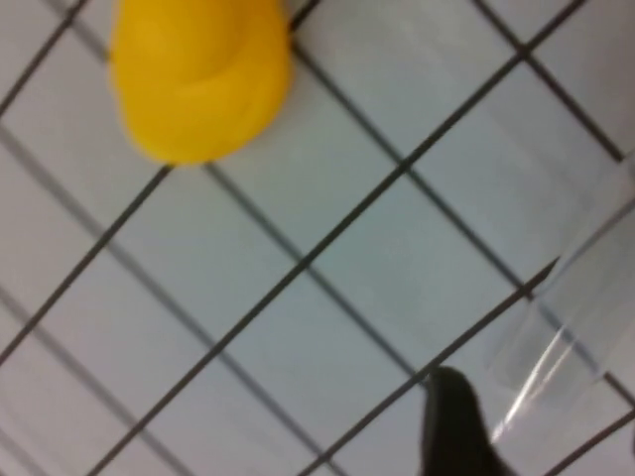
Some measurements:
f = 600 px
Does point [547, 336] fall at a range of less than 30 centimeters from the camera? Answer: yep
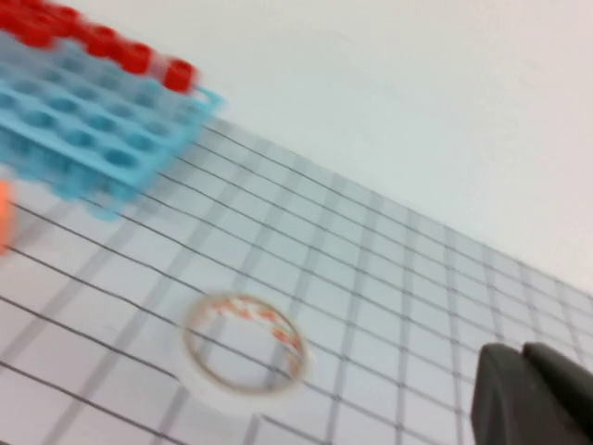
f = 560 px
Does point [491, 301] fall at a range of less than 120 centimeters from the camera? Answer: yep
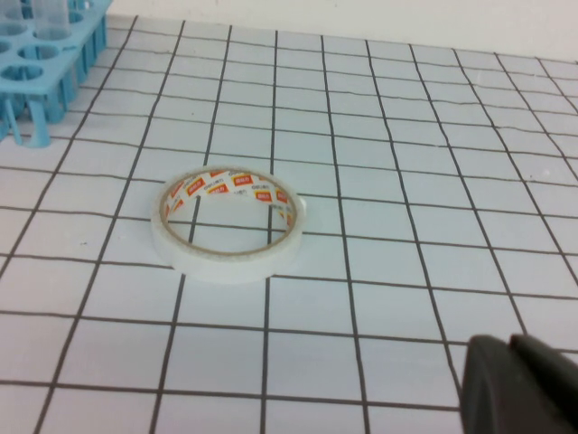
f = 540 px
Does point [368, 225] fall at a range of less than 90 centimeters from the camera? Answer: yep
